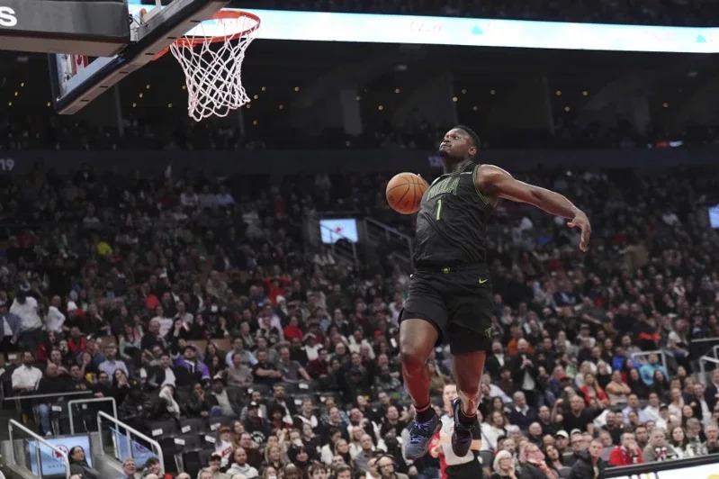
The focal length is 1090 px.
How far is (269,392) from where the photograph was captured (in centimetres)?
1588

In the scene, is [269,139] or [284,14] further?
[269,139]

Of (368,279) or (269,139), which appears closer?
(368,279)

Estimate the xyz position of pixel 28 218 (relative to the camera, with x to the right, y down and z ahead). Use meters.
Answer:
(-6.19, -0.40, 20.31)

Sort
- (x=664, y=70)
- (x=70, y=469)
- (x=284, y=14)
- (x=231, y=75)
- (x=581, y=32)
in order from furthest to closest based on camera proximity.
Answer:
1. (x=664, y=70)
2. (x=581, y=32)
3. (x=284, y=14)
4. (x=70, y=469)
5. (x=231, y=75)

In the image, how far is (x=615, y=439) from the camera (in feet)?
50.1

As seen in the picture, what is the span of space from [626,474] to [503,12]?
44.2 feet

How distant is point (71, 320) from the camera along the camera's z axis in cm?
1642

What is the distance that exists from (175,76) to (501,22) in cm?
930

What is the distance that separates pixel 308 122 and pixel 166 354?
15123 millimetres

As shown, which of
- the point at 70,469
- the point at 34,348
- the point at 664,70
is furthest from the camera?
the point at 664,70

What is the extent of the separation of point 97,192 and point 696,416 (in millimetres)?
12087

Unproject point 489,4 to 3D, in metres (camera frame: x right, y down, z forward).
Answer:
(2.74, -4.93, 22.88)

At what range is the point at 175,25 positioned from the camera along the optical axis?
705 centimetres

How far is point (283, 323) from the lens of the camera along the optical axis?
18.5 meters

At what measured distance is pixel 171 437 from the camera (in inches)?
560

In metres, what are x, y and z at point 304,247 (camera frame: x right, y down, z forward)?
(-1.18, 0.17, 23.47)

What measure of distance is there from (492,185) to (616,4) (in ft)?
64.8

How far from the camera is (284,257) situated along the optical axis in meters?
21.7

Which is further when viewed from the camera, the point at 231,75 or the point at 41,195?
the point at 41,195

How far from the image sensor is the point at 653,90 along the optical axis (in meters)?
33.3

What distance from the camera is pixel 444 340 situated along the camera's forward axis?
7.05m

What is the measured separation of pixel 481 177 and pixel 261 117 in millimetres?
24053
